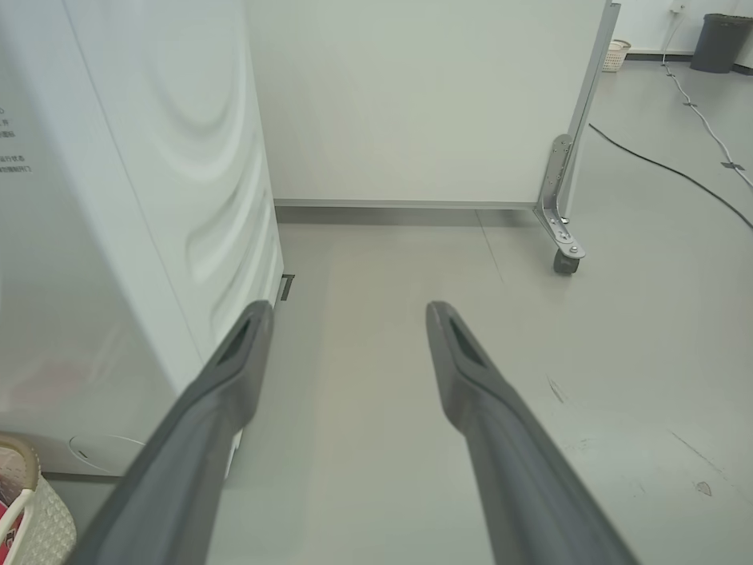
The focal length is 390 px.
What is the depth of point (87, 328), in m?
0.310
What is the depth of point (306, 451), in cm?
55.2
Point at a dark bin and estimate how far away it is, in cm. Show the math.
Pixel: (726, 28)
Endpoints: (699, 36), (740, 48)
Size in pixels = √((740 - 699)² + (48 - 36)²) = 43 px
Real size ≈ 25.3 cm
Depth = focal length × real size / size in pixels = 390 × 25.3 / 43 = 229.5 cm
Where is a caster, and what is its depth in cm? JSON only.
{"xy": [566, 266], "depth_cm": 79.9}
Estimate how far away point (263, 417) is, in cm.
59.8
